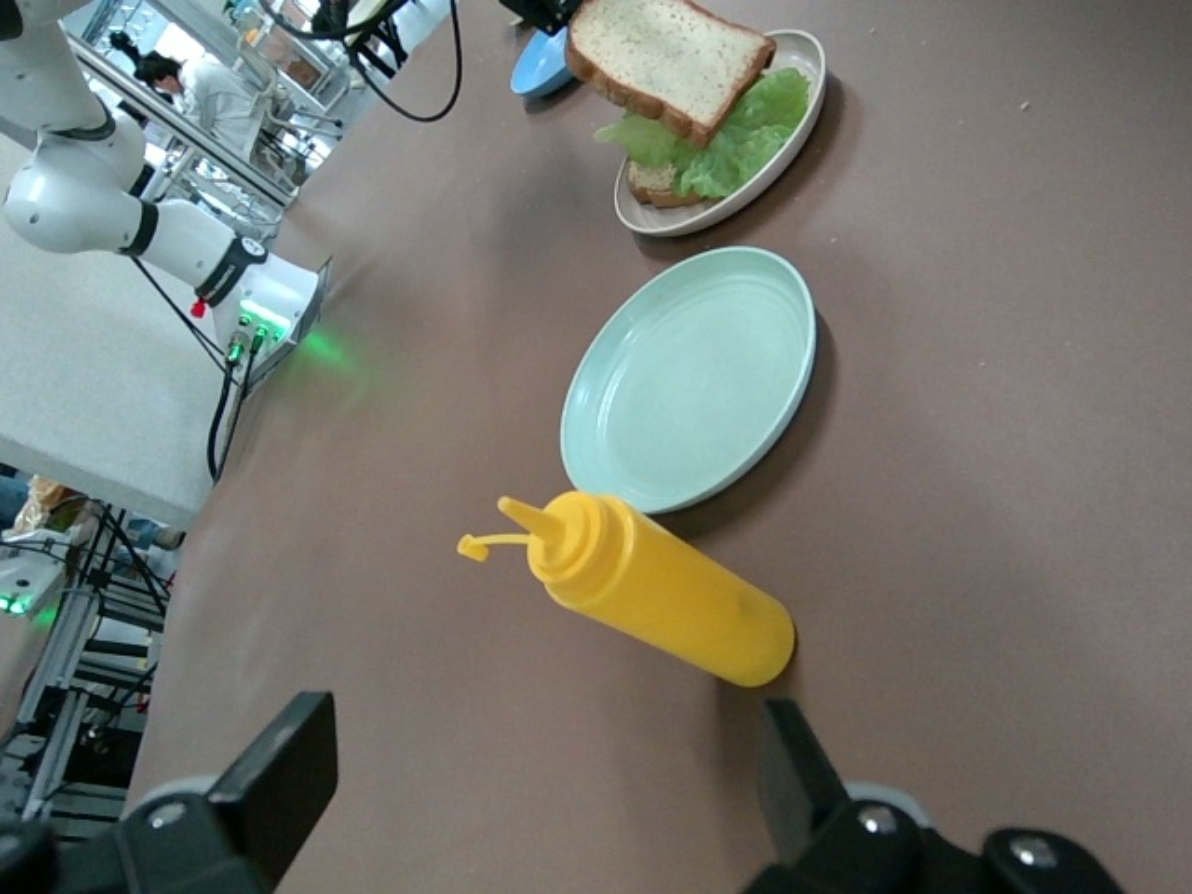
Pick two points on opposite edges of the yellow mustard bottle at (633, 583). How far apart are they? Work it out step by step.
True span ≈ 4.4 cm
Edges: (612, 626), (662, 528)
Apparent span = √((662 - 612)² + (626 - 528)²) = 110 px
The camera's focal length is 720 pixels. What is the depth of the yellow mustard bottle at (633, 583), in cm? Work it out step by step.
Distance = focal length × true span / apparent span = 720 × 4.4 / 110 = 28.8 cm
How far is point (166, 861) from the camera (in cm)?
9.6
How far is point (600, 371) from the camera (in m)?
0.540
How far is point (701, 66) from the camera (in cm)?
51.7
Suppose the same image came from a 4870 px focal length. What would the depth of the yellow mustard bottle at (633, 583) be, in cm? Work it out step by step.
Distance = focal length × true span / apparent span = 4870 × 4.4 / 110 = 194.8 cm
